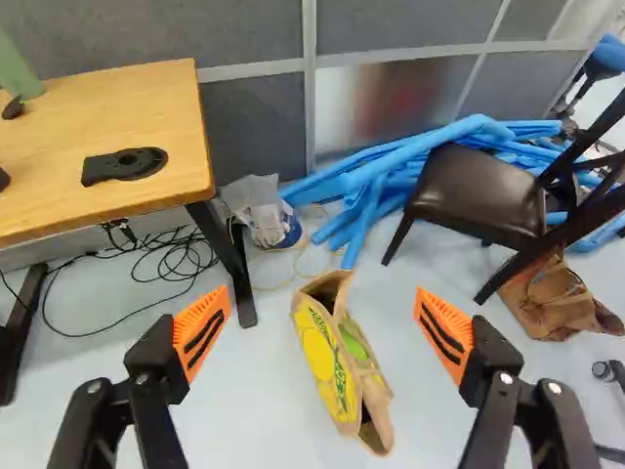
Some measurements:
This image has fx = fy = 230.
What's the depth of the spot at pixel (377, 136) in this frame? 122.1 cm
What's the depth of the table at (108, 146) in this frame? 42.9 cm
What's the depth of the bag at (342, 362) in this frame? 64.7 cm
